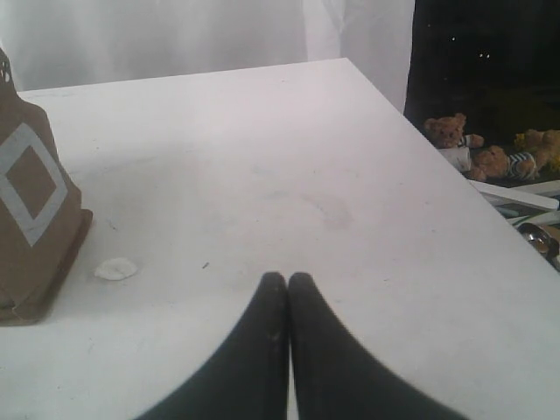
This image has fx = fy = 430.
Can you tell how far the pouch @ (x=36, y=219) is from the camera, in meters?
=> approximately 0.313 meters
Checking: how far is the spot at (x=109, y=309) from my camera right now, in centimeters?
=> approximately 31.9 centimeters
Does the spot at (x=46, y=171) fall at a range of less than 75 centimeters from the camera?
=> yes
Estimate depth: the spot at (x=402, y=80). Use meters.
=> approximately 0.850 meters
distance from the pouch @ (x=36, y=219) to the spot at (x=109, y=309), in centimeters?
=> approximately 8.4 centimeters
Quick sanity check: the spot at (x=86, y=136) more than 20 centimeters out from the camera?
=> yes
